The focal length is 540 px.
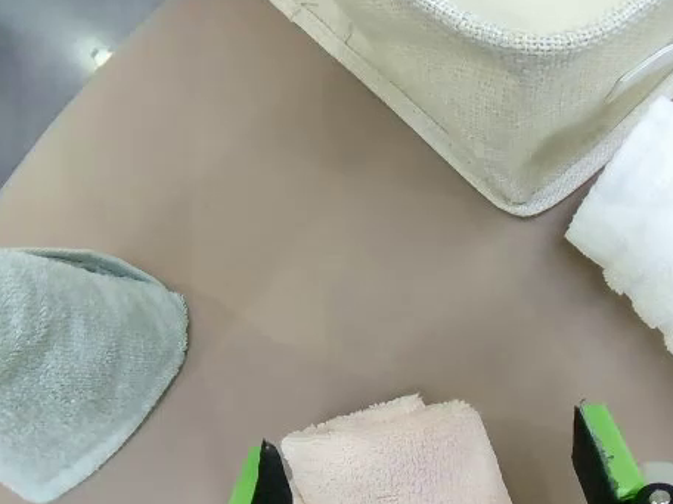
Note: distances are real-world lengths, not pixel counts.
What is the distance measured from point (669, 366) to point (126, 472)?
0.296 metres

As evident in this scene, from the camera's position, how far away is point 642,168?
0.524 feet

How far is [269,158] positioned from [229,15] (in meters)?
0.105

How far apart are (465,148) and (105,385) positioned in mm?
198

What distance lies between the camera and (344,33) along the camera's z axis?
0.257 metres

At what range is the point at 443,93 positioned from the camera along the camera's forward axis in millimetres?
170

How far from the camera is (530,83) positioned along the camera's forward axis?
0.397ft

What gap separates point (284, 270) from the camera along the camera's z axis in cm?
26.9

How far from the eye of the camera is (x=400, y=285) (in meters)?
0.251

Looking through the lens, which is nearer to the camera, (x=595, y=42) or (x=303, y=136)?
(x=595, y=42)

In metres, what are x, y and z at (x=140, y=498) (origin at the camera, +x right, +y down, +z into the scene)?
(-0.115, 0.142, 0.274)

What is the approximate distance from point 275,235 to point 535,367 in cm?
14.3

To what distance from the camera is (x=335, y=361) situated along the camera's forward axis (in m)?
0.254

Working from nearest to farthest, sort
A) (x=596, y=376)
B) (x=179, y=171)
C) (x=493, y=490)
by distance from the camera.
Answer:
(x=493, y=490), (x=596, y=376), (x=179, y=171)

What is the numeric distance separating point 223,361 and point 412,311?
10.2 centimetres

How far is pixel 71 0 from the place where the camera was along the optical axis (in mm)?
1651

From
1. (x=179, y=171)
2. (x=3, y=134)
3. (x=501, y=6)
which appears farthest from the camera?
(x=3, y=134)

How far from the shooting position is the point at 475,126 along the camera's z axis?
6.62 inches

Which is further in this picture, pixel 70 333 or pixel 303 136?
pixel 303 136

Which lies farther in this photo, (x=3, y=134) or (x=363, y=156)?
(x=3, y=134)

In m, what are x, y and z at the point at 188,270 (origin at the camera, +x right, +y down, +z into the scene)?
(-0.081, 0.010, 0.285)

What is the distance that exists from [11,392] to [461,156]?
0.724 ft

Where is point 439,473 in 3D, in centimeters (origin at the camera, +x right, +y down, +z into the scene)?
(3.5, 7.7, 17.3)
